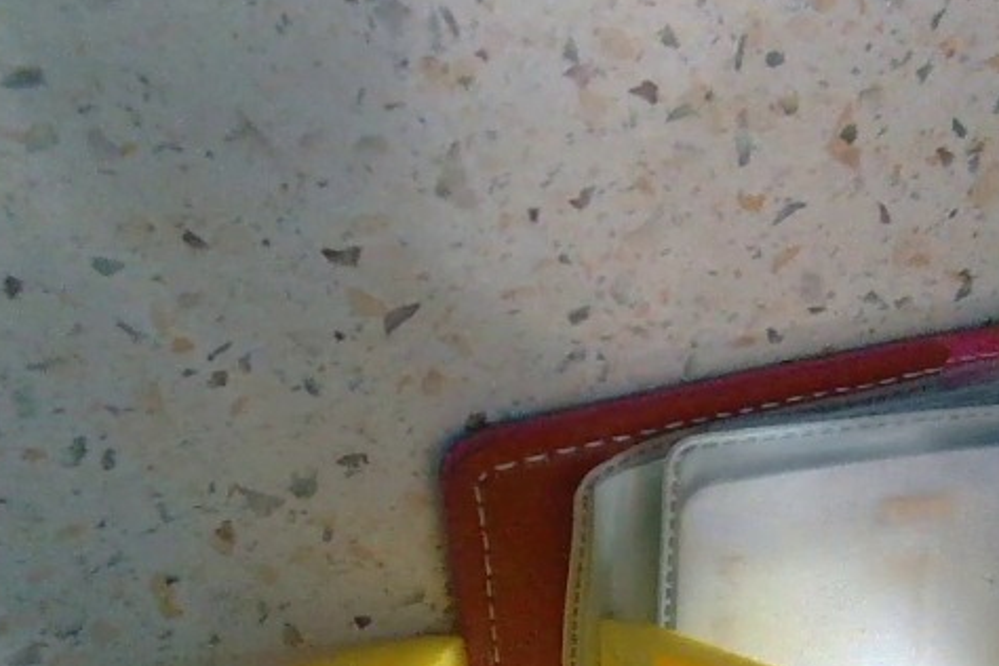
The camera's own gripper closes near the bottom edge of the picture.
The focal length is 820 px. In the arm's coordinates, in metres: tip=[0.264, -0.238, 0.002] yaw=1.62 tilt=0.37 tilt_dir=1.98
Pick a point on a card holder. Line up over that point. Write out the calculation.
Card holder: pixel (508, 572)
Spot straight below the gripper: (523, 660)
Gap right in the picture ≈ -0.003 m
Gap up in the picture ≈ 0.015 m
Picture right, in the arm's axes = (cos(yaw), sin(yaw)) = (cos(1.62), sin(1.62)) = (-0.049, 0.999)
Picture up, in the arm's axes = (-sin(yaw), cos(yaw)) = (-0.999, -0.049)
Move = gap right × picture right + gap up × picture up = -0.003 × (-0.049, 0.999) + 0.015 × (-0.999, -0.049) = (-0.015, -0.004) m
New position = tip + move = (0.264, -0.238) + (-0.015, -0.004) = (0.249, -0.242) m
Distance to move = √((-0.015)² + (-0.004)²) = 0.016 m
Already lined up (within 0.02 m)? 0.016 < 0.02, so yes
